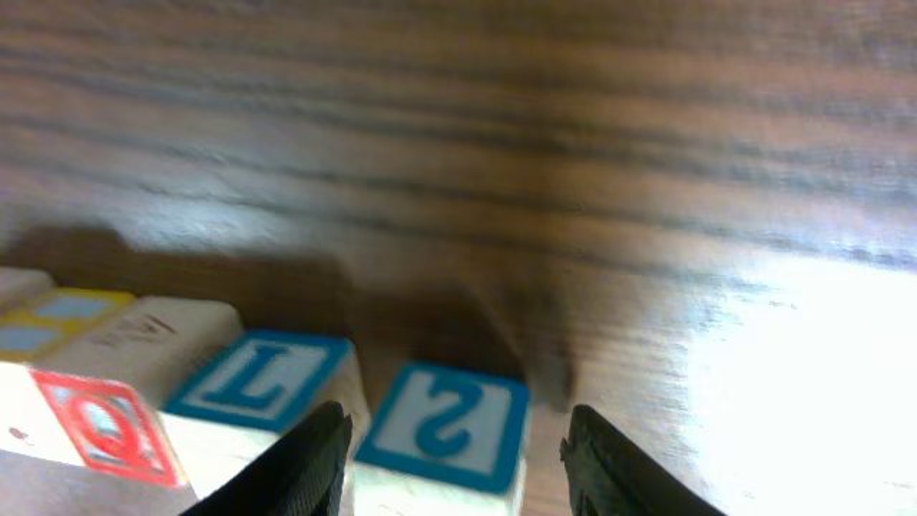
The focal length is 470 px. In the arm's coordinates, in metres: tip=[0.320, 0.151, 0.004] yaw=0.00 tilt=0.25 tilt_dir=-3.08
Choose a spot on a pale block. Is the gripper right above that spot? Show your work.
Pale block: at (440, 463)
Going straight down, the gripper lands at: (453, 427)
Offset right in the picture ≈ 0.000 m
Offset up in the picture ≈ 0.002 m
Picture right, in the arm's axes = (cos(yaw), sin(yaw)) = (cos(0.00), sin(0.00)) = (1.000, 0.000)
Picture up, in the arm's axes = (-sin(yaw), cos(yaw)) = (0.000, 1.000)
Move = offset right × picture right + offset up × picture up = 0.000 × (1.000, 0.000) + 0.002 × (0.000, 1.000) = (0.000, 0.002) m
New position = tip + move = (0.320, 0.151) + (0.000, 0.002) = (0.320, 0.153) m
Length of the move = √(0.000² + 0.002²) = 0.002 m
Lined up (within 0.02 m)? 0.002 < 0.02, so yes
